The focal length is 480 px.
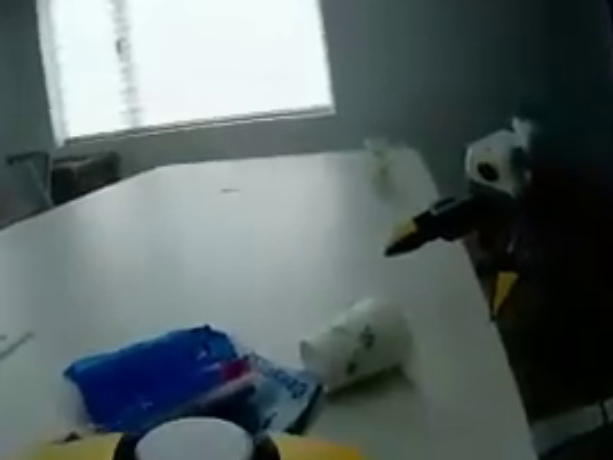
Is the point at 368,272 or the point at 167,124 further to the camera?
the point at 167,124

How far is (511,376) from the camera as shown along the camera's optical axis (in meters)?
0.409

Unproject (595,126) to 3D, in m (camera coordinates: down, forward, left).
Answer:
(-0.499, 2.128, -1.518)

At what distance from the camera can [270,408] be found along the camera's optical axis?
381 mm

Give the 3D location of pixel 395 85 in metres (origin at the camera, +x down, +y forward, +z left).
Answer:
(-0.711, 2.325, -0.463)

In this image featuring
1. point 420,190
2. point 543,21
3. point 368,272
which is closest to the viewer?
point 368,272

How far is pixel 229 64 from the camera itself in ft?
8.146

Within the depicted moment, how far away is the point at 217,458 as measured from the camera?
0.100 meters

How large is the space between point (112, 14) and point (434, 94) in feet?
6.106

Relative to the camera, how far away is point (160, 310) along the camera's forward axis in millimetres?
618

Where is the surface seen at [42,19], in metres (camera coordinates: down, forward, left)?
(-1.332, 2.478, 1.600)

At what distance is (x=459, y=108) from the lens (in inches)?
90.11

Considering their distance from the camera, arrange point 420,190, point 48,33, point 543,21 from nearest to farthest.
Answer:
1. point 420,190
2. point 543,21
3. point 48,33

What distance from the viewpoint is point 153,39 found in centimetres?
249.1

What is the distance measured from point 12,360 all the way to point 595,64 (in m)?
2.603

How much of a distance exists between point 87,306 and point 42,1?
2.721m

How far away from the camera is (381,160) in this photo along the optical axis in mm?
1271

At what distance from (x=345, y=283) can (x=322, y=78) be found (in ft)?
6.466

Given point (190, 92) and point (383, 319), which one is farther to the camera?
point (190, 92)

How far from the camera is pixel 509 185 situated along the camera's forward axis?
1.533ft

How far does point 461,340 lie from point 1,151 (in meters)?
3.264

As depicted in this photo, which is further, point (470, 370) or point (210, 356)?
point (470, 370)

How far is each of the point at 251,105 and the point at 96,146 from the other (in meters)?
1.004
